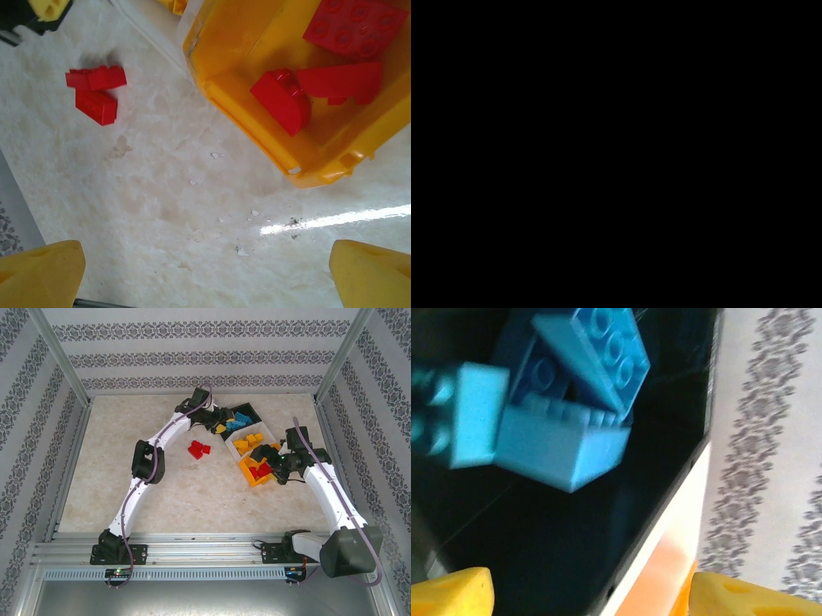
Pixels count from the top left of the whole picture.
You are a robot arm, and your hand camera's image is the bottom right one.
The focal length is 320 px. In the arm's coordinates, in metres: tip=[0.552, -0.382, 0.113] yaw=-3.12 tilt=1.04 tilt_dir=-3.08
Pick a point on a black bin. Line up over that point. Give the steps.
Black bin: pixel (537, 547)
Going straight down, the gripper lands at: (421, 508)
Error right in the picture: about 0.024 m
Error up in the picture: about -0.020 m
Picture right, in the arm's axes = (cos(yaw), sin(yaw)) = (cos(-3.12), sin(-3.12)) = (-1.000, -0.022)
Picture up, in the arm's axes = (-sin(yaw), cos(yaw)) = (0.022, -1.000)
Move = error right * picture right + error up * picture up = 0.024 * (-1.000, -0.022) + (-0.020) * (0.022, -1.000) = (-0.024, 0.019) m
Goal = tip + move = (0.552, -0.382) + (-0.024, 0.019) = (0.528, -0.363) m
Distance to move = sqrt((-0.024)^2 + 0.019^2) = 0.031 m
Already lined up (within 0.02 m)? 0.031 >= 0.02, so no
